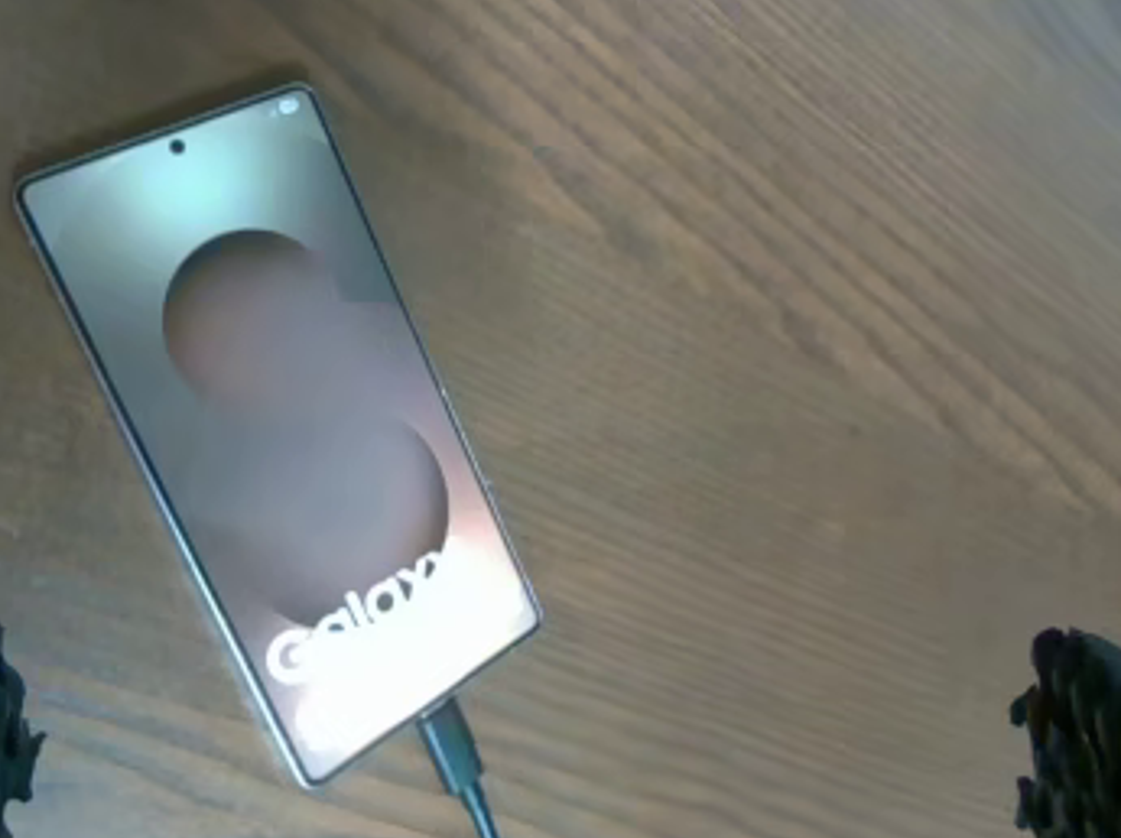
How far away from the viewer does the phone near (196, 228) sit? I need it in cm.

about 25.4 cm

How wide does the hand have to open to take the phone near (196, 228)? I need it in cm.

about 7.5 cm

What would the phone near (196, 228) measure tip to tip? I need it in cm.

about 16.3 cm

